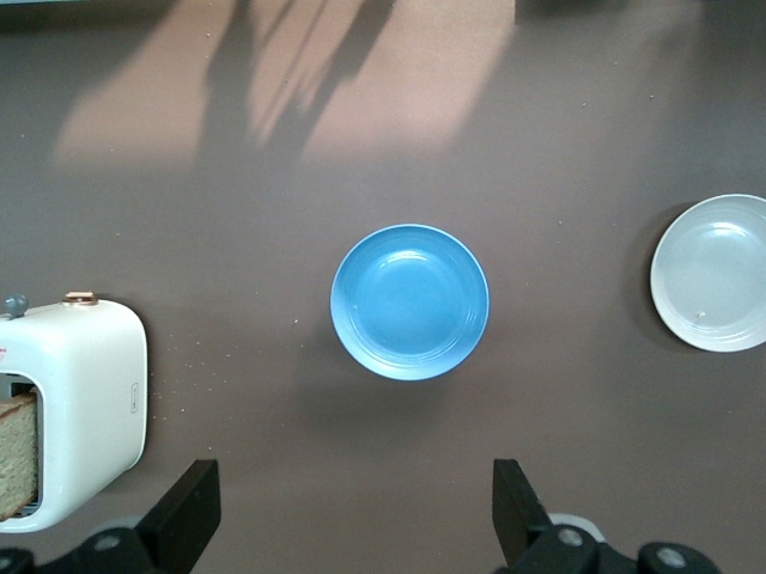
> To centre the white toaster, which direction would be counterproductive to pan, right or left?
Right.
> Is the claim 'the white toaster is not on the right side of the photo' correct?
Yes.
